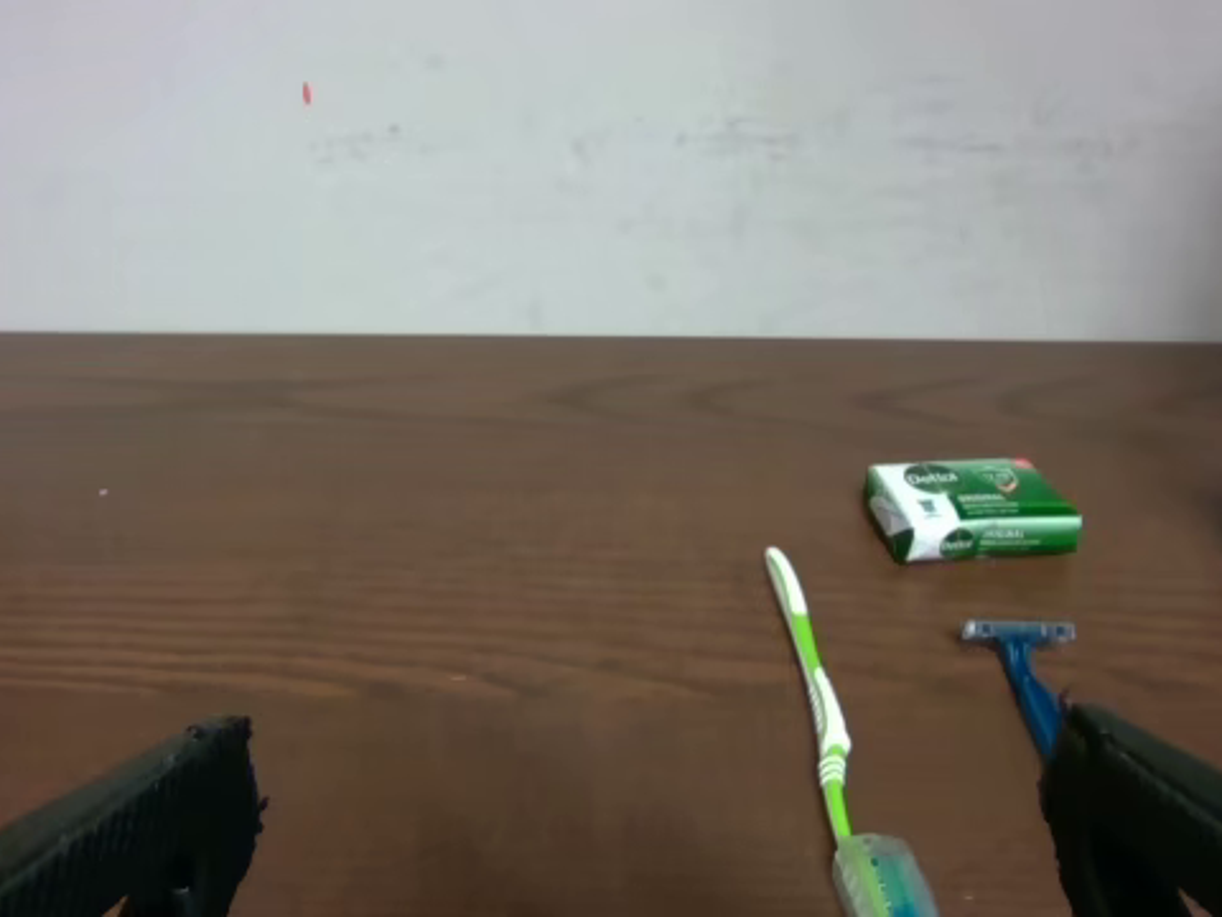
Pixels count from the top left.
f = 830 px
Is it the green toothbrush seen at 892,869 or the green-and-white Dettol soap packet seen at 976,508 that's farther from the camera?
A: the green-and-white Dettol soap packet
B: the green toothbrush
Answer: A: the green-and-white Dettol soap packet
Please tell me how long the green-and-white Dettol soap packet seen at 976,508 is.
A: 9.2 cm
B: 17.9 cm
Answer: A: 9.2 cm
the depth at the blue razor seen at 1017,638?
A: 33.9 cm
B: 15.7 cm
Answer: A: 33.9 cm
